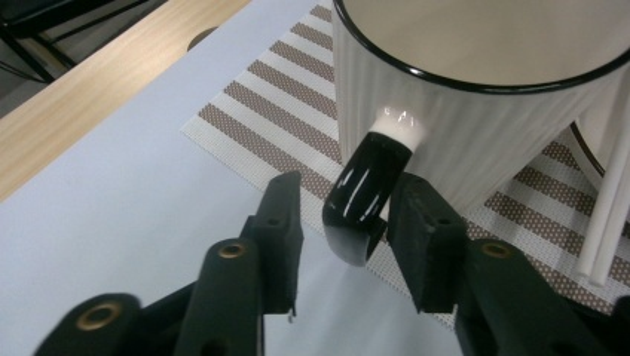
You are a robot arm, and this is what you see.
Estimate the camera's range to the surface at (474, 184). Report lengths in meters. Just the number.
0.099
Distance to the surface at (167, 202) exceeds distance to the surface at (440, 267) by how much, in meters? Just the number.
0.103
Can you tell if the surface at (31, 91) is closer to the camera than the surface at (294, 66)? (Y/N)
N
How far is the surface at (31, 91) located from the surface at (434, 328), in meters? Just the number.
1.608
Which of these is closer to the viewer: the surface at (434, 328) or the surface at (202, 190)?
surface at (434, 328)
